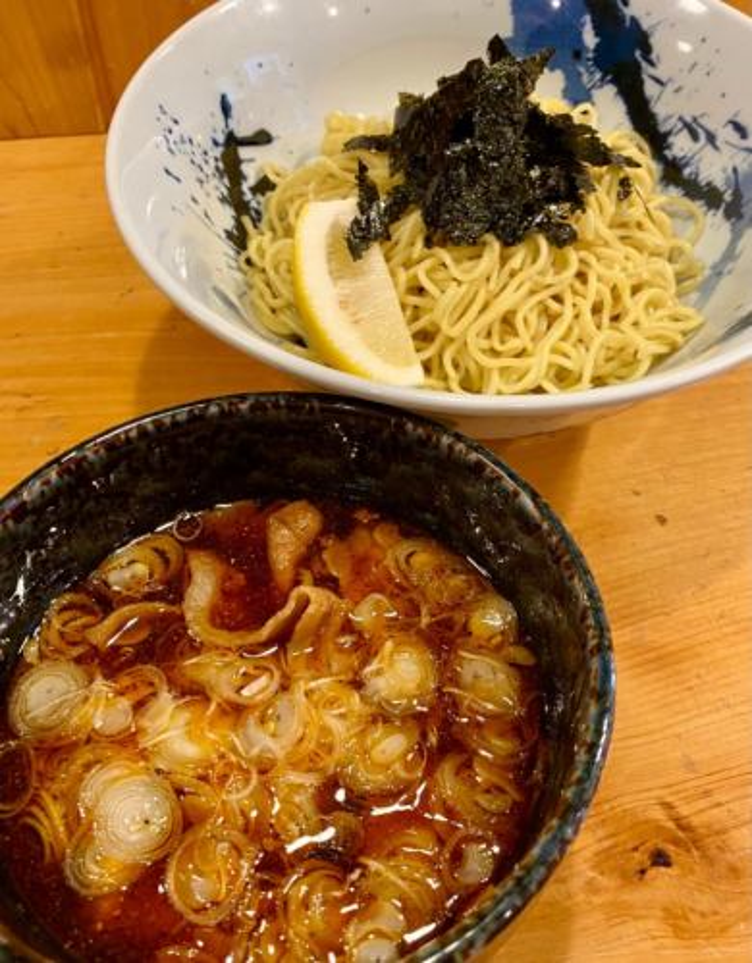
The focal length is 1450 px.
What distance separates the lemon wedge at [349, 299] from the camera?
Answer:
18.4 in.
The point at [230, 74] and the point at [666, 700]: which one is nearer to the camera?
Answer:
The point at [666, 700].
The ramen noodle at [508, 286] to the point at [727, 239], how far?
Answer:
3.3 in.
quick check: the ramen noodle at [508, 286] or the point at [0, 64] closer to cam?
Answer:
The ramen noodle at [508, 286].
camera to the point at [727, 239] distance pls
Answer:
19.9 in.
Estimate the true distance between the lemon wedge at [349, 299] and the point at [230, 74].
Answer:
4.4 in.
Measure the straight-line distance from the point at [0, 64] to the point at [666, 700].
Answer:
15.0 in.
